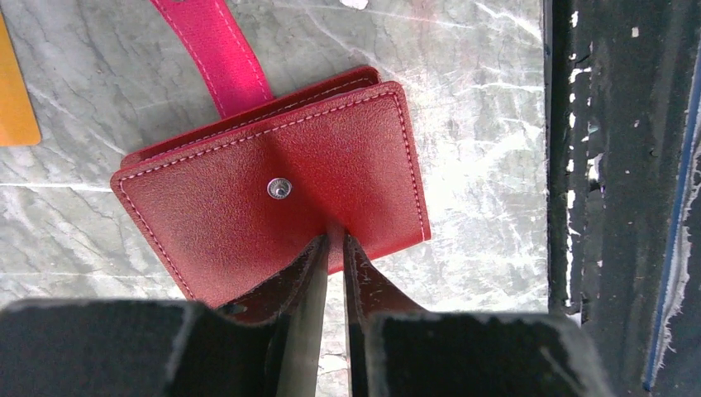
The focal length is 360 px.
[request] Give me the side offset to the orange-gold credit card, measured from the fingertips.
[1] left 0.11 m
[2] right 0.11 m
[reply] [1]
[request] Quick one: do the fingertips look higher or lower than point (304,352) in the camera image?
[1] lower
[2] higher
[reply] [2]
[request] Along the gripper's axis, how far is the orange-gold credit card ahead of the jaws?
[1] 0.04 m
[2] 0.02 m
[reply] [2]
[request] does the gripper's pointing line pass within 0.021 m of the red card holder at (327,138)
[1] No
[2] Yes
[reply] [1]
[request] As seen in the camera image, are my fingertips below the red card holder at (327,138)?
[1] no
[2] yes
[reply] [2]
